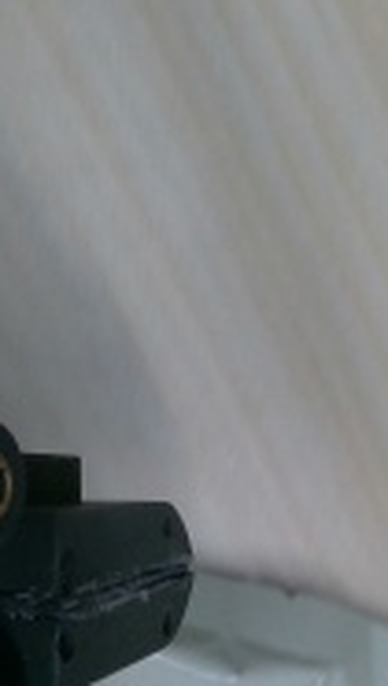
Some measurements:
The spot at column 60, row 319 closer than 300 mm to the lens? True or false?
True
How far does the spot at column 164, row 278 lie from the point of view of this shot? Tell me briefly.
139 mm, roughly.
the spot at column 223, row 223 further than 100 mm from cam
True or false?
True
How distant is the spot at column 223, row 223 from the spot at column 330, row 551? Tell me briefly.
62 mm
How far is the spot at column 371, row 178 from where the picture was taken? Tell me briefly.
Around 156 mm.
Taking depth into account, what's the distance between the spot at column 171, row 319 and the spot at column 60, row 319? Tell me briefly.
Best guess: 19 mm.
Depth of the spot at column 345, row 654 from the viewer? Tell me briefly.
Approximately 139 mm.
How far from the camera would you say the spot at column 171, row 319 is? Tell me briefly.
139 mm or so.
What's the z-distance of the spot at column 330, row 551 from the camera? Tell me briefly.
Estimated at 144 mm.
